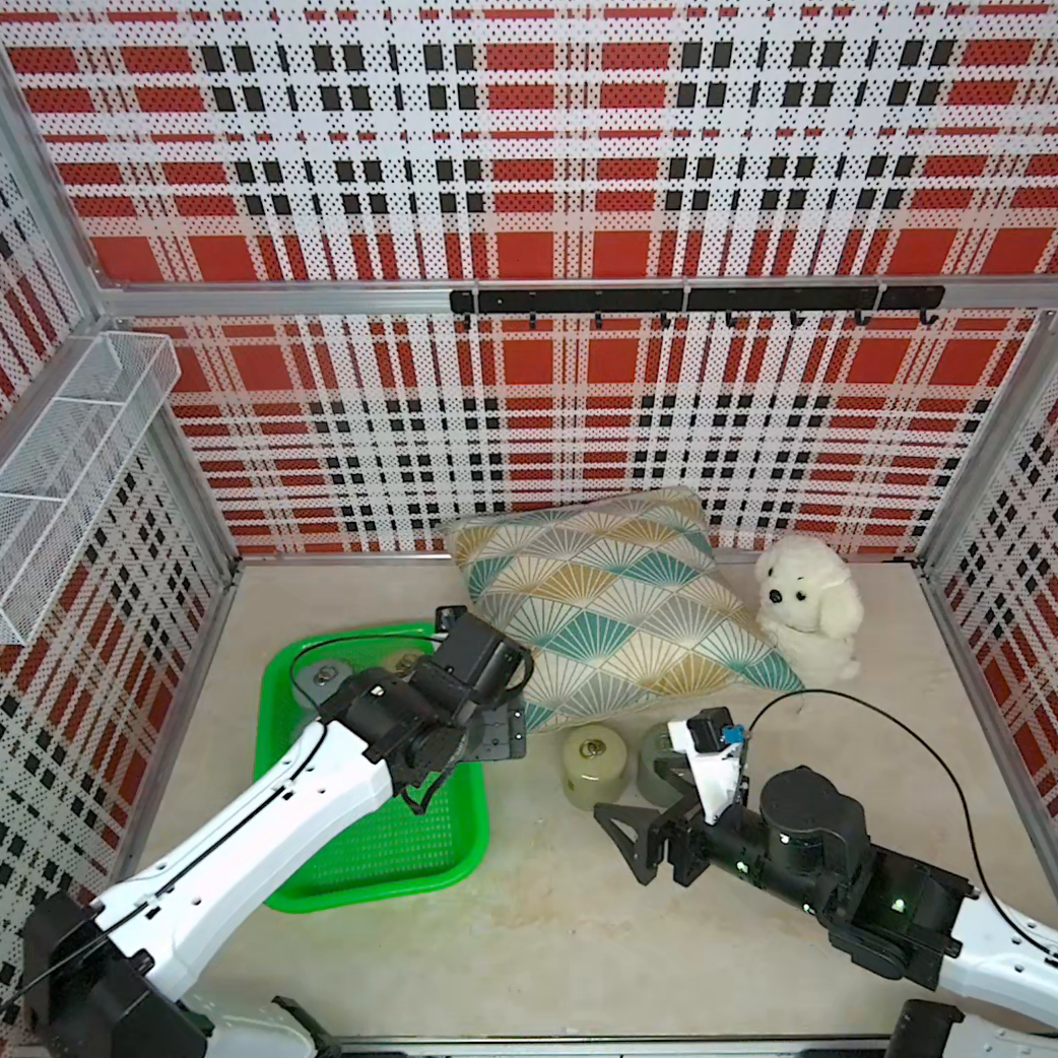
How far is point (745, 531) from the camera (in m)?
1.27
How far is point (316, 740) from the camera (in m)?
0.50
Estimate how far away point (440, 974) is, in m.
0.83
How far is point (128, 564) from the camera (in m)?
1.01
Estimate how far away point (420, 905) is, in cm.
87.7
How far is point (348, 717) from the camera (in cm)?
52.7
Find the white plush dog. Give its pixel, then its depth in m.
(809, 603), 0.938 m
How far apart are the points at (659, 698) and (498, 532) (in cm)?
33.7
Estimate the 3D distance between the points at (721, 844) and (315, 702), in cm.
35.1
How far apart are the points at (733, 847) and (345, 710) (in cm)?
33.7
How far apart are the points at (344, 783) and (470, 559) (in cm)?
62.7
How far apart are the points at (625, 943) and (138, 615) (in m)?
0.79
